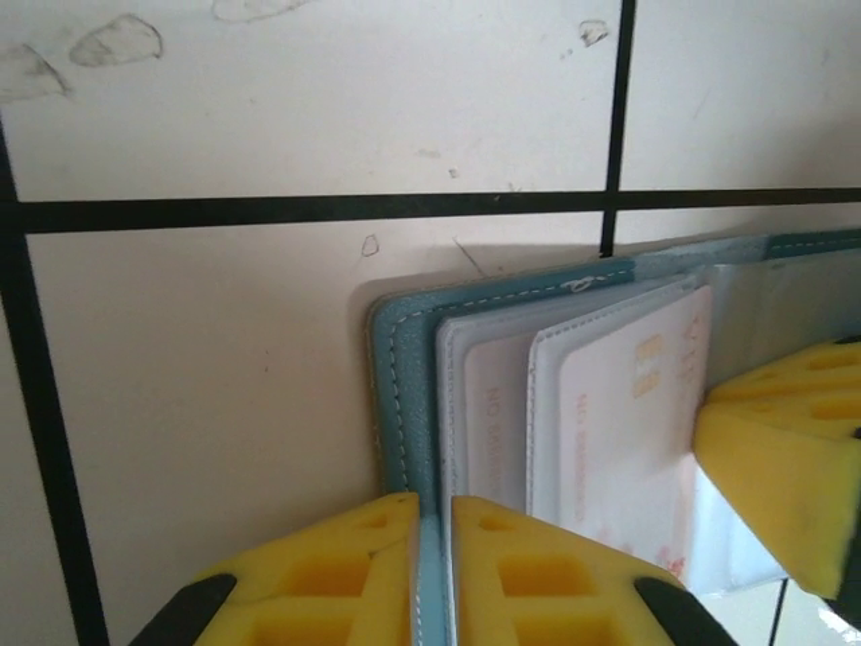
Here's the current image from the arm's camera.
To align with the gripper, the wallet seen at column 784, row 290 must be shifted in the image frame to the left.
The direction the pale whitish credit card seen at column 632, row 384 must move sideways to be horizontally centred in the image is left.
